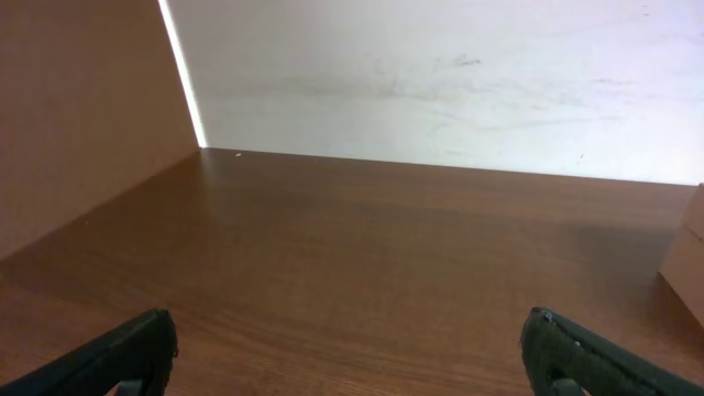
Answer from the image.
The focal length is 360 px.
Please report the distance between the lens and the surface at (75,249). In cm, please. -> roughly 45.5 centimetres
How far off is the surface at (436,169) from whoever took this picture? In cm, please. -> roughly 60.9 centimetres
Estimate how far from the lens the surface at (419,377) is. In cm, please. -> roughly 27.5 centimetres
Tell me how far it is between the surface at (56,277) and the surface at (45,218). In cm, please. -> roughly 13.1 centimetres
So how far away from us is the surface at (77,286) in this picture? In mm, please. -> roughly 390 millimetres
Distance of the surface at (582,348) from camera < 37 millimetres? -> no
